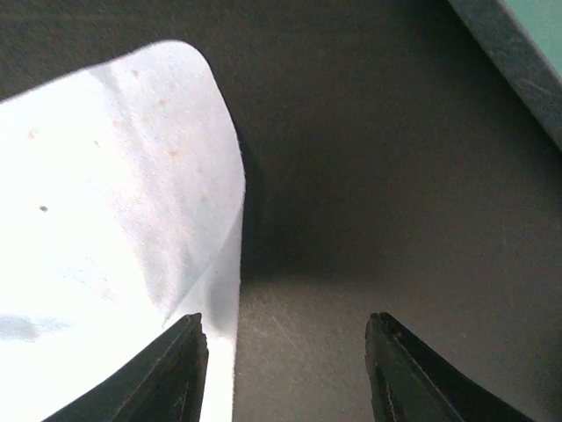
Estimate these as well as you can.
> What is the projected distance from the fingertips to the cloth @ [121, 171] along the approach direction?
Close to 0.025 meters.
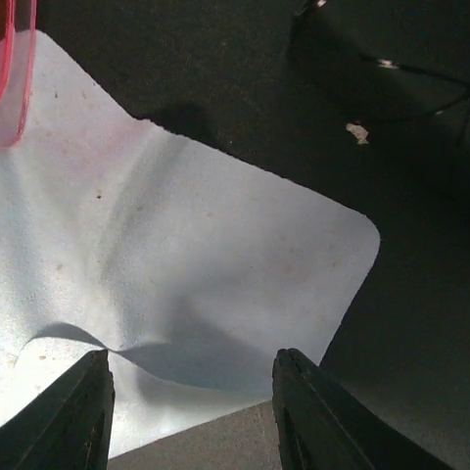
> What is the projected distance from the fingertips to the cloth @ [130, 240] along the approach direction?
Close to 0.029 meters.
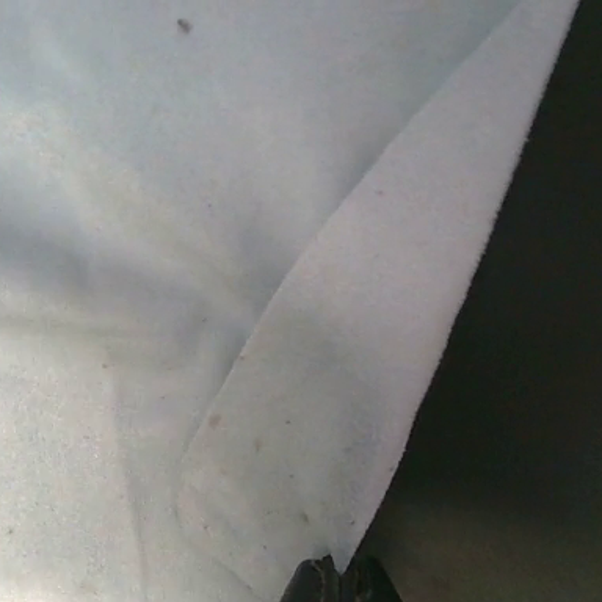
> What is the projected distance from the fingertips to the cloth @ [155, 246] along the approach direction?
Close to 0.023 meters.
